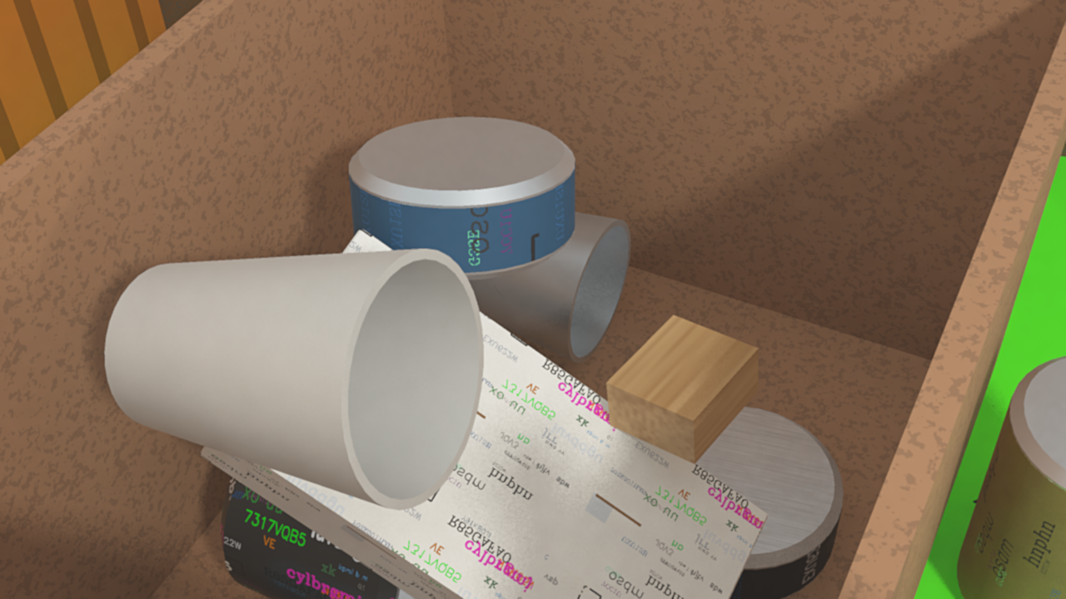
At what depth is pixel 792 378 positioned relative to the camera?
0.636 m

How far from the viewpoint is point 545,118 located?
0.654 m

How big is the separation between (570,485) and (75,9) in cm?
42.0

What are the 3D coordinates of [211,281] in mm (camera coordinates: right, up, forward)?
(-95, 5, 389)

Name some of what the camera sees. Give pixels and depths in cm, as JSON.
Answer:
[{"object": "cup", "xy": [290, 363], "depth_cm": 35.6}, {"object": "can", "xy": [467, 192], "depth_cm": 46.0}]

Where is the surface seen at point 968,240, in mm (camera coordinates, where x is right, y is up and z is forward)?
(193, 26, 584)

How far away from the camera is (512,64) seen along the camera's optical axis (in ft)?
2.104

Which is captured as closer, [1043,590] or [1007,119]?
[1043,590]

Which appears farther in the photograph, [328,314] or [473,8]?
[473,8]

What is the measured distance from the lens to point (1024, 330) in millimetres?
657

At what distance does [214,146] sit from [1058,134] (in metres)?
0.301

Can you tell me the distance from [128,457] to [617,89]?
276mm

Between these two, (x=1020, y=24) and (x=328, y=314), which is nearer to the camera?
(x=328, y=314)

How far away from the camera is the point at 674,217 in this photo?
658 millimetres

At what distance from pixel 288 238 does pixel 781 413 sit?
24.2cm

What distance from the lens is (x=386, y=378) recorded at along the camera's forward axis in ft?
1.380

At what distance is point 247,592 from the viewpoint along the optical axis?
0.560 meters

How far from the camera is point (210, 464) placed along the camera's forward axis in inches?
22.48
